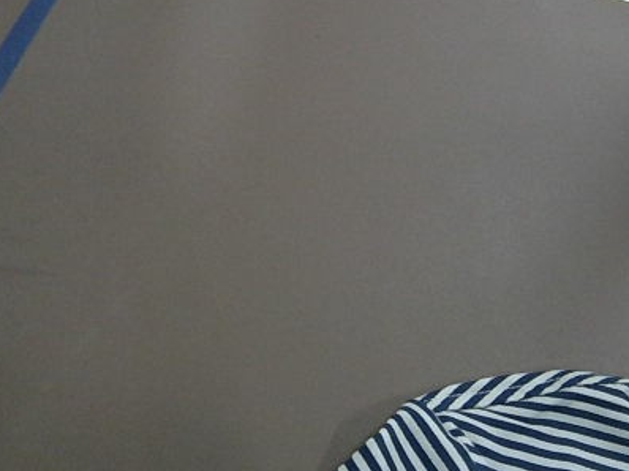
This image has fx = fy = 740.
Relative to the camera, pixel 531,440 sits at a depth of 26.1 centimetres.
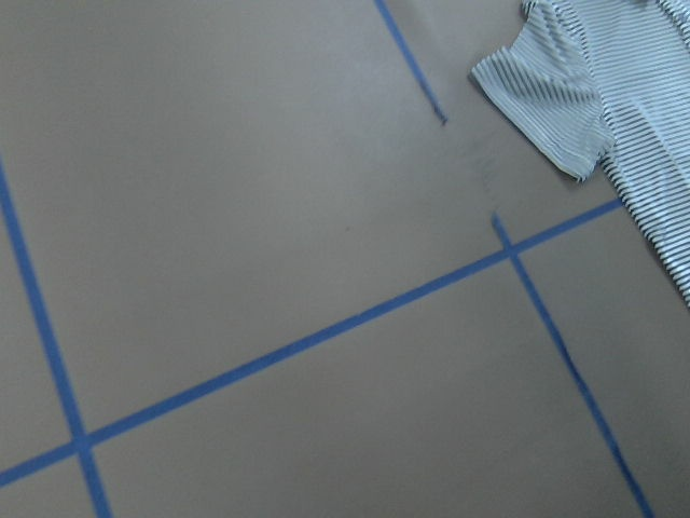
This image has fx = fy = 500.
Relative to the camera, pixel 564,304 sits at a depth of 48.5 centimetres.
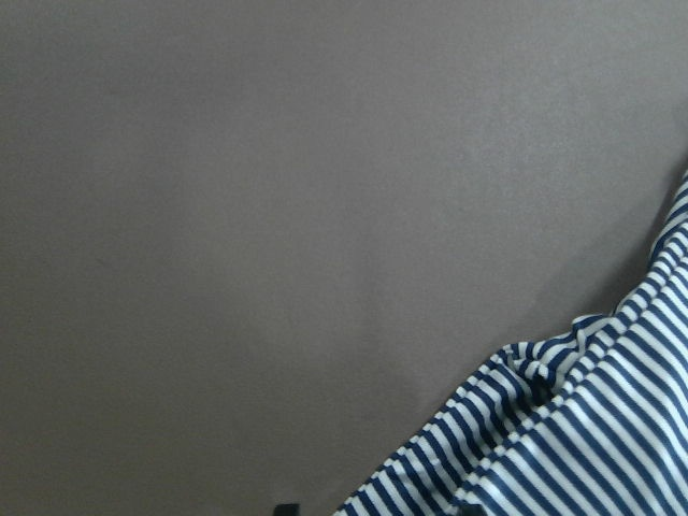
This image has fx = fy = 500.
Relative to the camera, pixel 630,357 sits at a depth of 16.5 centimetres.
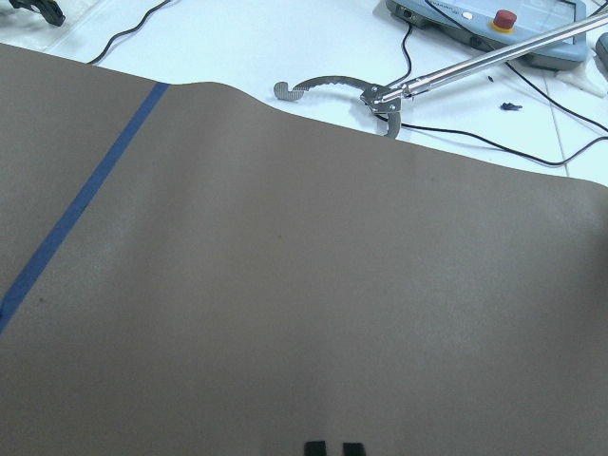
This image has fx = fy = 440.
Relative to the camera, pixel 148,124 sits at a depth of 31.3 centimetres.
